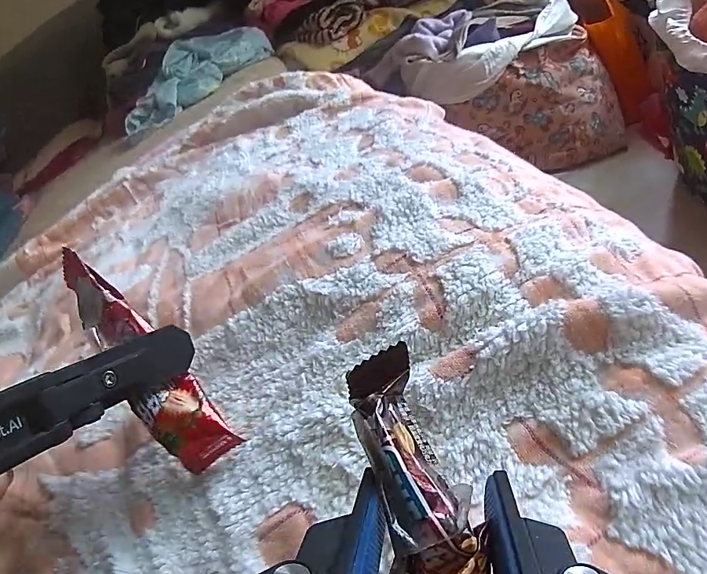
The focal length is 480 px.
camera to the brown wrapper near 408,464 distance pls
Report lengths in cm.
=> 10.4 centimetres
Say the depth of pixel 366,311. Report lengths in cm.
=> 19.5 centimetres
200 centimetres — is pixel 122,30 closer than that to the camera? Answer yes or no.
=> yes
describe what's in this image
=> Two snack wrappers are on or above a fluffy white and peach blanket, with black gripper parts in the foreground and piles of clothes and bags in the background.
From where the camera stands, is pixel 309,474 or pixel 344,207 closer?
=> pixel 309,474
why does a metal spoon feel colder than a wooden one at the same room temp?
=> Metal conducts heat away from your hand faster than wood does.
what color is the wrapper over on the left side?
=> It's mostly red.
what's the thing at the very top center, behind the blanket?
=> a pile of clothes or fabric
